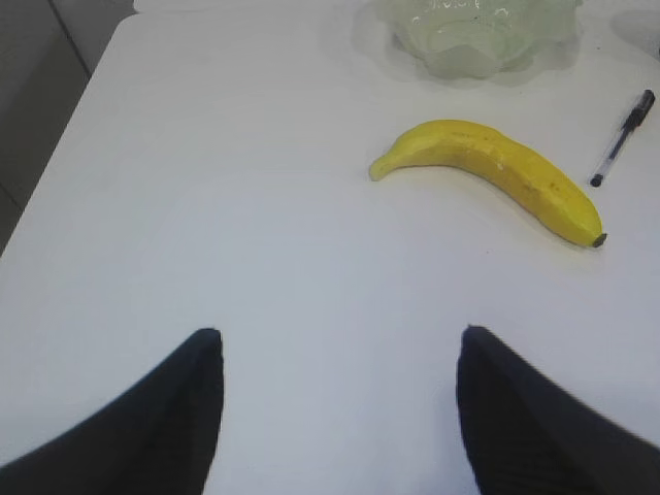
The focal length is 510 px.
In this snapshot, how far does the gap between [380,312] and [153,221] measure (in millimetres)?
219

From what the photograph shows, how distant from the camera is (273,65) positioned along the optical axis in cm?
59.0

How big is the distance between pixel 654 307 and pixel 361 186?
0.247m

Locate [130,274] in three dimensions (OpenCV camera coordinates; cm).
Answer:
(-16.4, 3.7, 41.8)

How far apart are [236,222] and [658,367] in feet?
1.105

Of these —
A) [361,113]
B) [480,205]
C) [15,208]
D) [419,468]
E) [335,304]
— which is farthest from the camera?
[15,208]

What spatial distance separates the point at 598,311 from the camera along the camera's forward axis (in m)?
0.375

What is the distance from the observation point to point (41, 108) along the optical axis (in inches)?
50.07

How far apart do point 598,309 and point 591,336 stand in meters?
0.024

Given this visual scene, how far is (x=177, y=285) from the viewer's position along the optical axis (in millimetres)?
410

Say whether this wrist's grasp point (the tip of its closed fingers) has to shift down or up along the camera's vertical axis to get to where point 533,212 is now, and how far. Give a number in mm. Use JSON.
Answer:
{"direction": "up", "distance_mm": 46}

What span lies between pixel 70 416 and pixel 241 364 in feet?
0.387

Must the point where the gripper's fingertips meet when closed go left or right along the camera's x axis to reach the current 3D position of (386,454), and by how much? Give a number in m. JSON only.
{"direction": "right", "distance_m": 0.033}

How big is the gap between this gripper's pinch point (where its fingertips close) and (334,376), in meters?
0.245

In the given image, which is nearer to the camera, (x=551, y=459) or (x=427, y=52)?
(x=551, y=459)

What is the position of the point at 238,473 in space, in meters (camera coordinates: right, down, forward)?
(-0.057, 0.152, 0.320)

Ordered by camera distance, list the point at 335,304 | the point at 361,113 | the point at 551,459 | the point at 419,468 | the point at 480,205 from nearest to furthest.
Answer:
the point at 551,459 < the point at 419,468 < the point at 335,304 < the point at 480,205 < the point at 361,113

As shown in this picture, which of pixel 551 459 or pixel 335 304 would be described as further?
pixel 335 304

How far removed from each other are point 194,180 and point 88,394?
0.208m

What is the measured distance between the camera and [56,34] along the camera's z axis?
1260mm

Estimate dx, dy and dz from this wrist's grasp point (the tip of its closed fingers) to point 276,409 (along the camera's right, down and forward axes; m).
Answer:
(-0.038, 0.089, 0.223)

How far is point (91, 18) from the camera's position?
1208 millimetres

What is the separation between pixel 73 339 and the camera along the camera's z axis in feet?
1.260

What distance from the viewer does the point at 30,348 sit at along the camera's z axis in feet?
1.251

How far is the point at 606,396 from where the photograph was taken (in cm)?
33.7

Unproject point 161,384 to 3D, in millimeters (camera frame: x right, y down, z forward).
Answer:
(-30, 27, 91)

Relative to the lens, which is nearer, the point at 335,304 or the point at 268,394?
the point at 268,394
